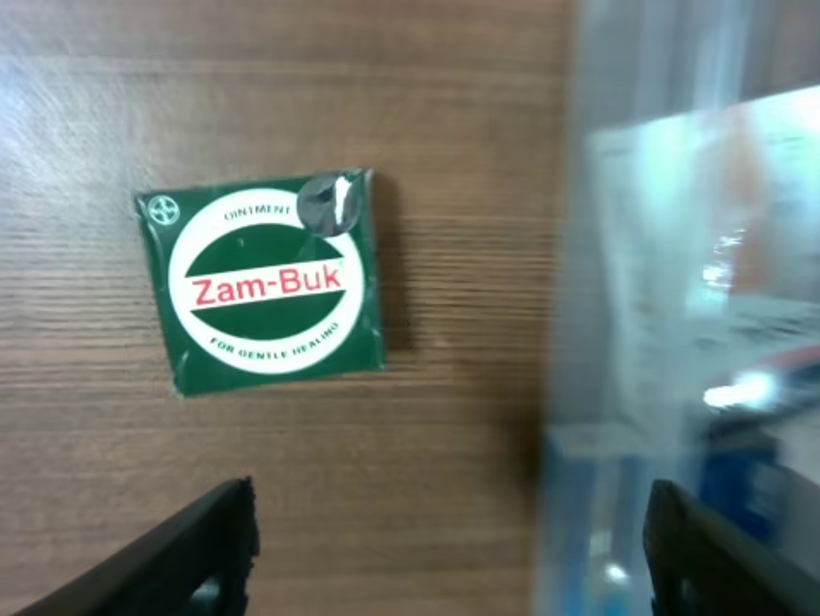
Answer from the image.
Q1. Left or right of the gripper: the green box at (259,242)?
A1. Left

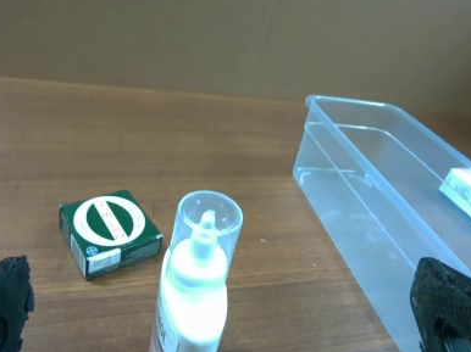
Q2. Left or right of the gripper: the container at (376,225)?
A2. Right

